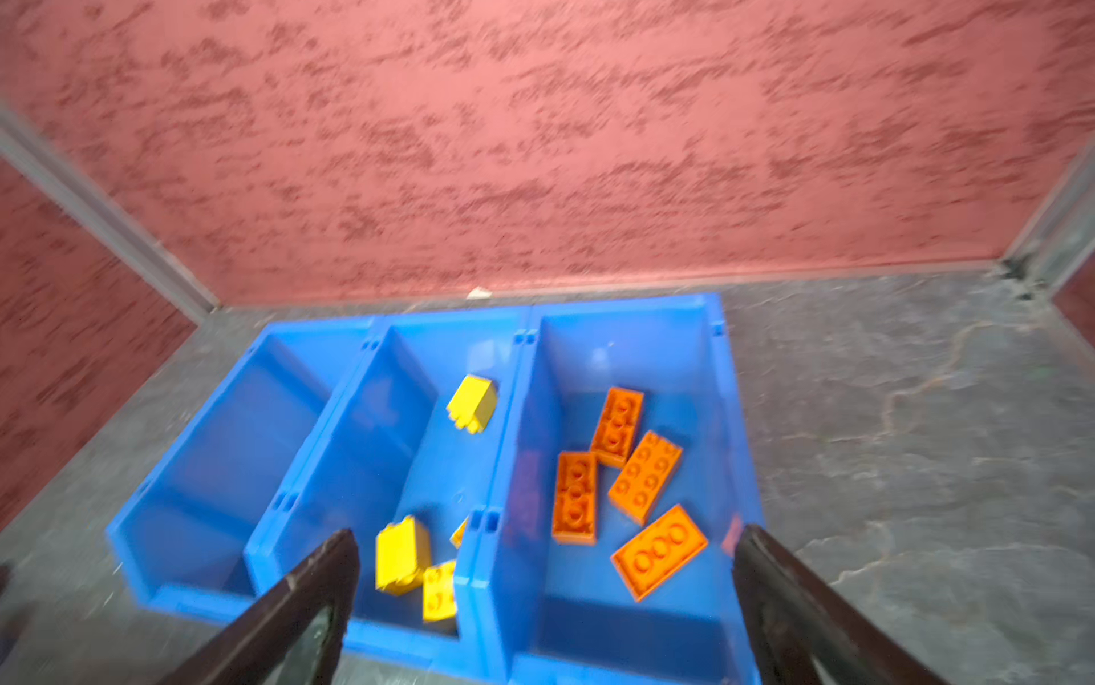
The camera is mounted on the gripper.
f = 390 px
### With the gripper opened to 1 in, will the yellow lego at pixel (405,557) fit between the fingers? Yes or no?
No

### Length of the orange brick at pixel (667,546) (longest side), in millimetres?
66 mm

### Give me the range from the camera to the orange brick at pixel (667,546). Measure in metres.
0.286 m

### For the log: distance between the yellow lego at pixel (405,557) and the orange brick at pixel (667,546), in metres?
0.205 m

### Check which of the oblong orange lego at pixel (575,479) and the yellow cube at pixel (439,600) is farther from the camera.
The oblong orange lego

